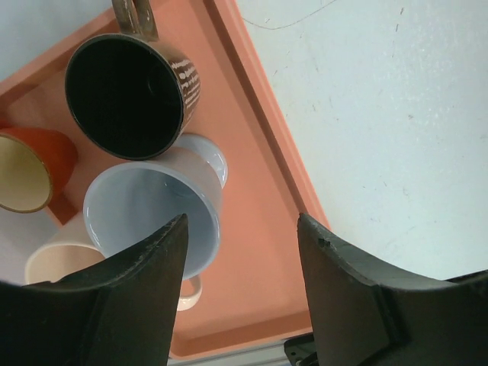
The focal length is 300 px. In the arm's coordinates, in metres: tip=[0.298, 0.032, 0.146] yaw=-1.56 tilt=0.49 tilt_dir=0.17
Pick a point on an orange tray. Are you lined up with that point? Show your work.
Orange tray: pixel (253, 301)
Where the gripper would land: (255, 152)
Offset right in the image ≈ -0.002 m
Offset up in the image ≈ -0.174 m
Image right, in the arm's axes = (cos(yaw), sin(yaw)) = (cos(-1.56), sin(-1.56)) = (0.011, -1.000)
Image up, in the arm's axes = (-sin(yaw), cos(yaw)) = (1.000, 0.011)
Move = offset right * image right + offset up * image up = -0.002 * (0.011, -1.000) + (-0.174) * (1.000, 0.011) = (-0.174, 0.000) m
Goal = tip + move = (0.298, 0.032) + (-0.174, 0.000) = (0.124, 0.032) m
Distance to move = sqrt((-0.174)^2 + 0.000^2) = 0.174 m
Lined up (within 0.02 m)? 0.174 >= 0.02, so no
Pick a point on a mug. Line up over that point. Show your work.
Mug: pixel (38, 156)
Where the gripper would land: (255, 152)
Offset right in the image ≈ -0.152 m
Offset up in the image ≈ 0.013 m
Image right, in the arm's axes = (cos(yaw), sin(yaw)) = (cos(-1.56), sin(-1.56)) = (0.011, -1.000)
Image up, in the arm's axes = (-sin(yaw), cos(yaw)) = (1.000, 0.011)
Move = offset right * image right + offset up * image up = -0.152 * (0.011, -1.000) + 0.013 * (1.000, 0.011) = (0.011, 0.152) m
Goal = tip + move = (0.298, 0.032) + (0.011, 0.152) = (0.309, 0.184) m
Distance to move = sqrt(0.011^2 + 0.152^2) = 0.152 m
Already lined up (within 0.02 m)? 0.152 >= 0.02, so no
